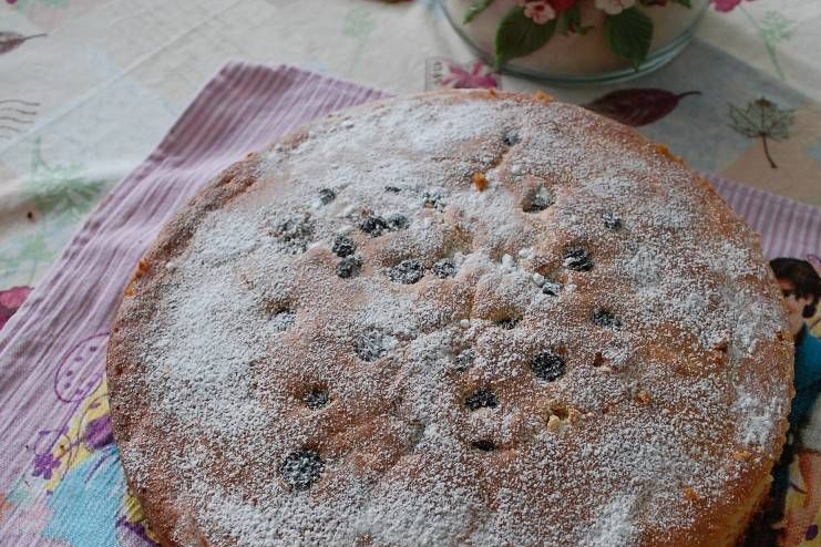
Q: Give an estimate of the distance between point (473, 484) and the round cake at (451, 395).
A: 0.038 m.
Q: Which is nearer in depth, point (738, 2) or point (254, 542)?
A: Point (254, 542).
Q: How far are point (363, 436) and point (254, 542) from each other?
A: 0.056 m.
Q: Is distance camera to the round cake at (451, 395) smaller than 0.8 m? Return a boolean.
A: True
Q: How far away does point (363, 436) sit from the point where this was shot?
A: 0.544 m.
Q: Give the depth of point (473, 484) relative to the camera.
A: 0.534 m.
